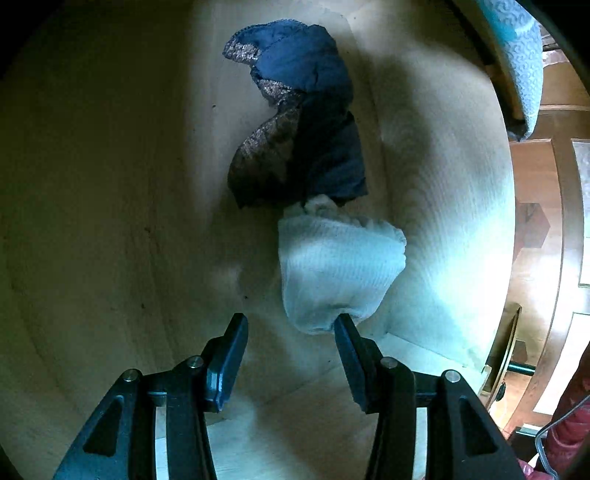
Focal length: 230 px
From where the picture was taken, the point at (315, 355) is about 170 millimeters away.
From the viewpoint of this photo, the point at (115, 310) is 91 millimeters away.
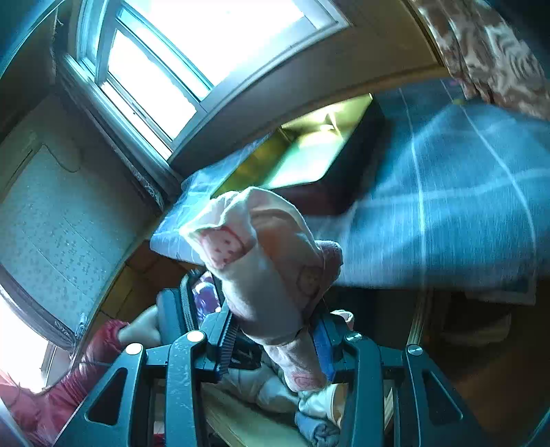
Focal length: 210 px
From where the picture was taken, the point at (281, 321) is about 91 millimeters away.
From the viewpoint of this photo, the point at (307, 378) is 106 millimeters away.
